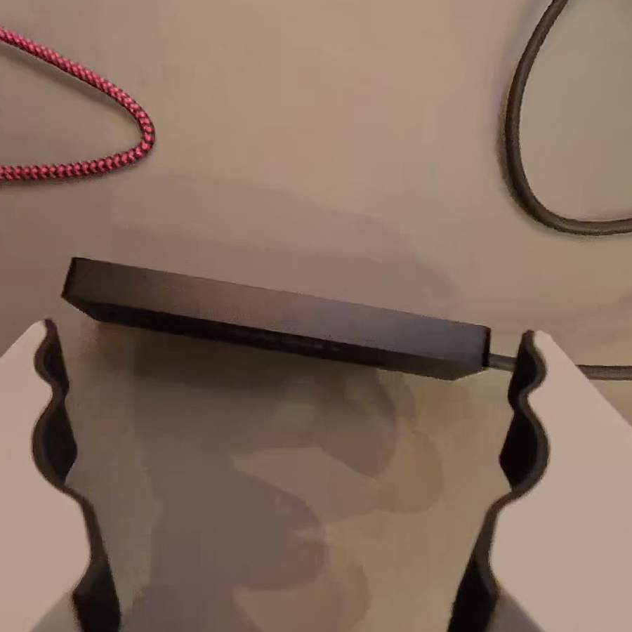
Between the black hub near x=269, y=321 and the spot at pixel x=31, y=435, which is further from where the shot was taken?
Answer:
the black hub near x=269, y=321
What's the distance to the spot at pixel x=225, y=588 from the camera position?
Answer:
0.16 meters
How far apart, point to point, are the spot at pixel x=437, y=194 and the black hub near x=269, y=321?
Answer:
0.07 meters
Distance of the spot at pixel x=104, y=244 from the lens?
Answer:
0.17 meters
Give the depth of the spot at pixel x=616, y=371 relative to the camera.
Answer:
0.17 meters
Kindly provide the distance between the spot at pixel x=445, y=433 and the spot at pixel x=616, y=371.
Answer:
0.05 meters
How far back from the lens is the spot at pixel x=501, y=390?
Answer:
0.17 meters
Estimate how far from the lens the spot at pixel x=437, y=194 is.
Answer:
0.18 meters
